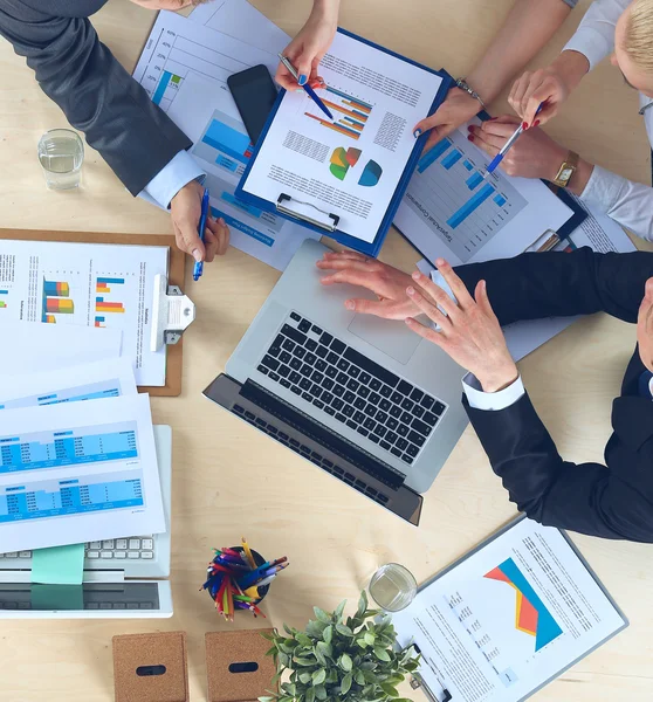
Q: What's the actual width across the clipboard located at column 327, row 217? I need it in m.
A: It's about 0.252 meters across.
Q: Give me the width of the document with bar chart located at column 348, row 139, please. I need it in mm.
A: Something like 219 millimeters.
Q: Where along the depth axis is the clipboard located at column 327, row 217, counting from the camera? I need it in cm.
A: Maybe 166.3 centimeters.
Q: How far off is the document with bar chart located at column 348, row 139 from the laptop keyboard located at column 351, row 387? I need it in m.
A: Straight line: 0.379 meters.
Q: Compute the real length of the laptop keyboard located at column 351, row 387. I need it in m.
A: It measures roughly 0.272 meters.
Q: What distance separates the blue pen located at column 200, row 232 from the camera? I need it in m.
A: Approximately 1.640 meters.
